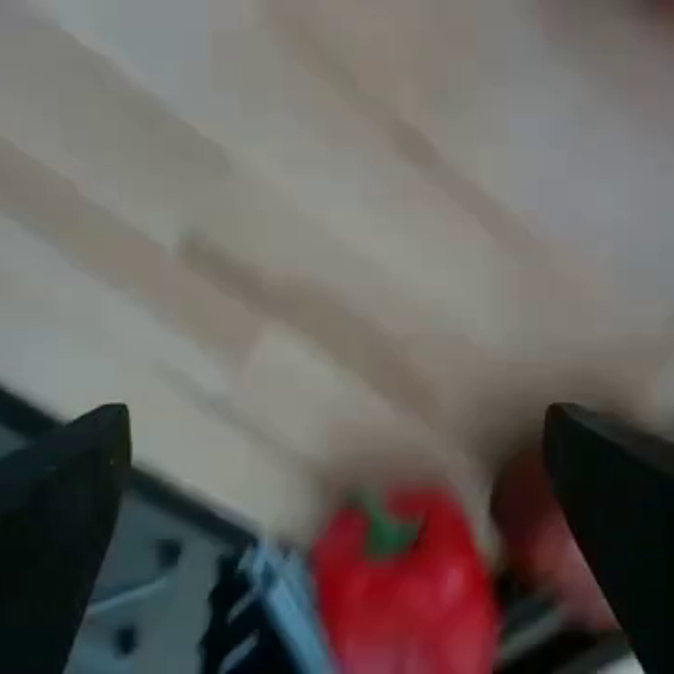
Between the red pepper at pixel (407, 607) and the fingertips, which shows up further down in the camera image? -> the red pepper at pixel (407, 607)
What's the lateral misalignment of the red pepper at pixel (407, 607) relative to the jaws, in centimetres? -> right: 3.1
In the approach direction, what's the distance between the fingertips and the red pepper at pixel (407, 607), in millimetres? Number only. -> 81
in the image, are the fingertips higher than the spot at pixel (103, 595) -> yes
